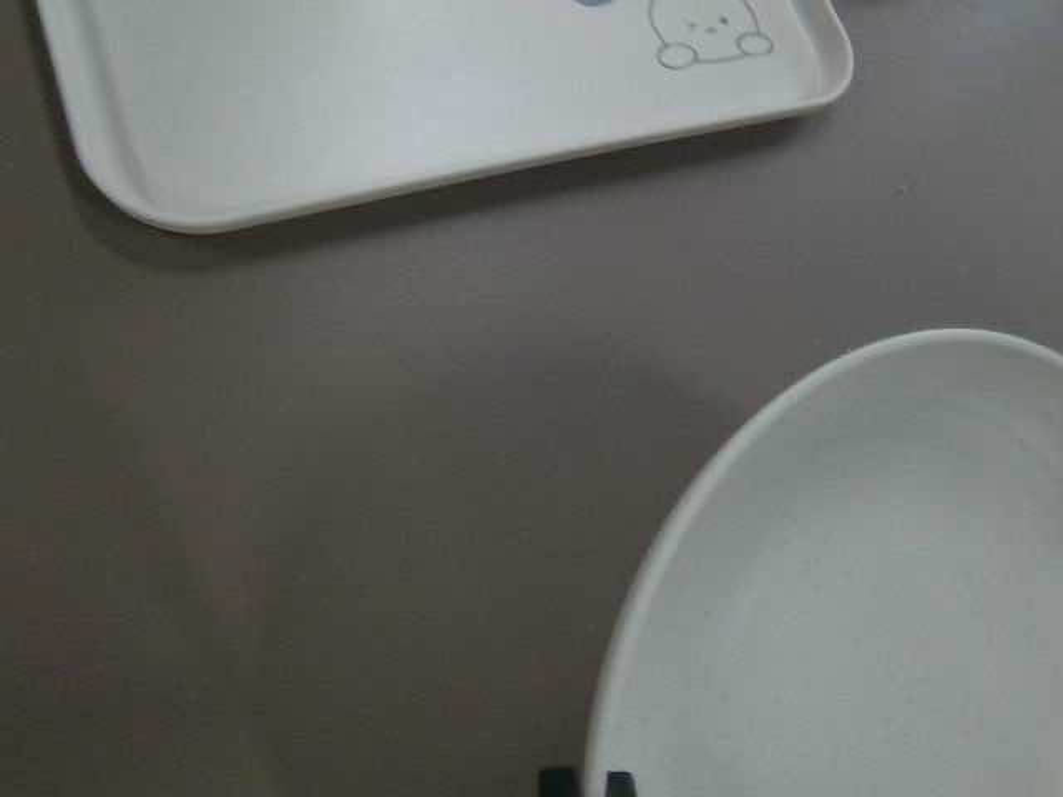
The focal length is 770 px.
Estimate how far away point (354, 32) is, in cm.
28.2
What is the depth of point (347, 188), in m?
0.260
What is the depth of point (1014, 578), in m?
0.208
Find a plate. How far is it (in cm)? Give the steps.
Position in the image: (226, 115)
Opposite edges: (67, 116), (776, 116)
Span in the image = 776 - 67 = 709 px
Physical span ≈ 26.1 cm
Distance = focal length * physical span / span in the image = 770 * 26.1 / 709 = 28.3 cm
